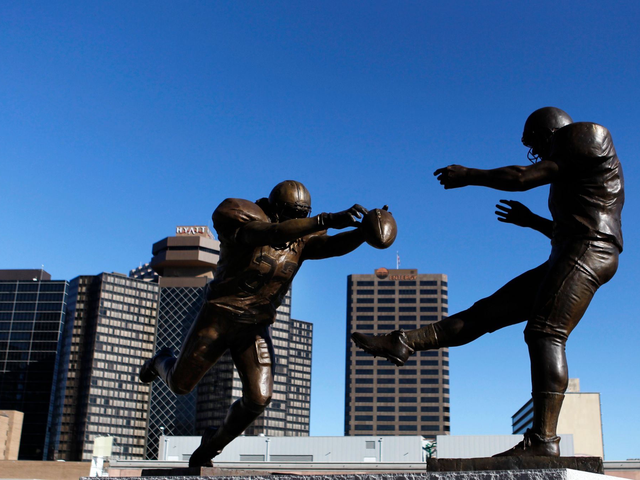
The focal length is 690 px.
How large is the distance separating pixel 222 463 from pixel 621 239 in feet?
200

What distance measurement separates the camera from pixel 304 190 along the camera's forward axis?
20.6 feet

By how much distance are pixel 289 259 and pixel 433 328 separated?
1687 millimetres

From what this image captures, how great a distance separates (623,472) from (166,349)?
6237cm

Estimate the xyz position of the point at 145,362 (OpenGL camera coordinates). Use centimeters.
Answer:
(-201, -142, -788)

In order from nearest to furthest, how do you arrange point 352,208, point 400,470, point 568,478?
point 568,478 < point 352,208 < point 400,470

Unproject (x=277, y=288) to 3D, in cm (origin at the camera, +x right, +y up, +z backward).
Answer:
(-39, -45, -626)

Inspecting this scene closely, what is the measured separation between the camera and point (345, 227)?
544 cm

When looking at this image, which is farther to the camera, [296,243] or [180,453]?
[180,453]

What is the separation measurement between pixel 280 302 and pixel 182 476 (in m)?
1.82

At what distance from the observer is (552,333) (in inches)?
181

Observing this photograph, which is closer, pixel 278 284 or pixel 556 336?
pixel 556 336

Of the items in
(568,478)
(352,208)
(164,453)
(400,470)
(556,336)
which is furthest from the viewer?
(164,453)

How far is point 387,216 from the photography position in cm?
539

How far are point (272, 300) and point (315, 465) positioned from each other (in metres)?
67.0

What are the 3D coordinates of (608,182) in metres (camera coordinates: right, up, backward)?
(2.07, 0.41, -4.92)

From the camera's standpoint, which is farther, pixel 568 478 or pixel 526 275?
pixel 526 275

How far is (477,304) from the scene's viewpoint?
17.1ft

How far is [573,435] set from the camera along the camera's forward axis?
248 ft

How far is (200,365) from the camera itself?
640 cm

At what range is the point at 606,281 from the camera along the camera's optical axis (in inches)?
190

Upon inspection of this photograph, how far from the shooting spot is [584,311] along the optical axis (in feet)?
15.5

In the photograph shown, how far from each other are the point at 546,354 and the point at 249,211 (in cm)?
273
